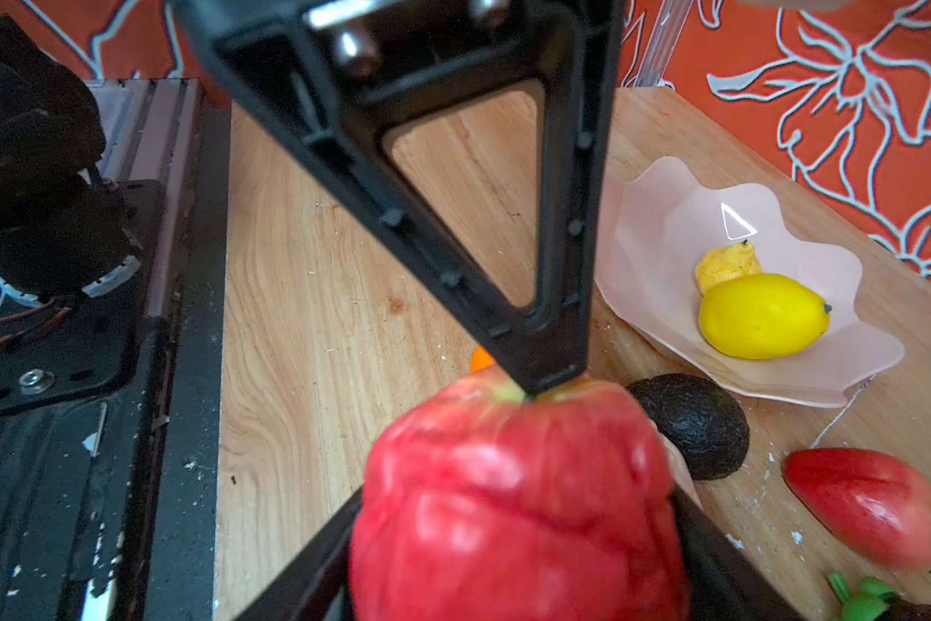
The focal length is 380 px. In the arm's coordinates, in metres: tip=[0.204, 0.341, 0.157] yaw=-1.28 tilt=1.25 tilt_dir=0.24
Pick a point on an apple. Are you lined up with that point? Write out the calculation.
Apple: at (516, 512)
Spot straight below the gripper: (520, 501)
Offset right in the image ≈ -0.006 m
Offset up in the image ≈ -0.012 m
Image right, in the arm's axes = (cos(yaw), sin(yaw)) = (cos(-1.28), sin(-1.28)) = (0.287, -0.958)
Image up, in the arm's axes = (-sin(yaw), cos(yaw)) = (0.958, 0.287)
Move = offset right × image right + offset up × image up = -0.006 × (0.287, -0.958) + (-0.012) × (0.958, 0.287) = (-0.013, 0.002) m
New position = tip + move = (0.204, 0.341) + (-0.013, 0.002) = (0.191, 0.343) m
Distance to move = √((-0.013)² + 0.002²) = 0.013 m
Lined up (within 0.02 m)? 0.013 < 0.02, so yes
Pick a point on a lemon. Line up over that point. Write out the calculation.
Lemon: at (759, 318)
Spot straight below the gripper: (520, 501)
Offset right in the image ≈ 0.191 m
Offset up in the image ≈ 0.150 m
Image right, in the arm's axes = (cos(yaw), sin(yaw)) = (cos(-1.28), sin(-1.28)) = (0.287, -0.958)
Image up, in the arm's axes = (-sin(yaw), cos(yaw)) = (0.958, 0.287)
Move = offset right × image right + offset up × image up = 0.191 × (0.287, -0.958) + 0.150 × (0.958, 0.287) = (0.199, -0.140) m
New position = tip + move = (0.204, 0.341) + (0.199, -0.140) = (0.403, 0.201) m
Distance to move = √(0.199² + (-0.140)²) = 0.243 m
Already lined up (within 0.02 m)? 0.243 ≥ 0.02, so no
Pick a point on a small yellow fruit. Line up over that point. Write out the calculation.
Small yellow fruit: at (728, 266)
Spot straight below the gripper: (520, 501)
Offset right in the image ≈ 0.196 m
Offset up in the image ≈ 0.213 m
Image right, in the arm's axes = (cos(yaw), sin(yaw)) = (cos(-1.28), sin(-1.28)) = (0.287, -0.958)
Image up, in the arm's axes = (-sin(yaw), cos(yaw)) = (0.958, 0.287)
Move = offset right × image right + offset up × image up = 0.196 × (0.287, -0.958) + 0.213 × (0.958, 0.287) = (0.260, -0.127) m
New position = tip + move = (0.204, 0.341) + (0.260, -0.127) = (0.464, 0.214) m
Distance to move = √(0.260² + (-0.127)²) = 0.289 m
Already lined up (within 0.02 m)? 0.289 ≥ 0.02, so no
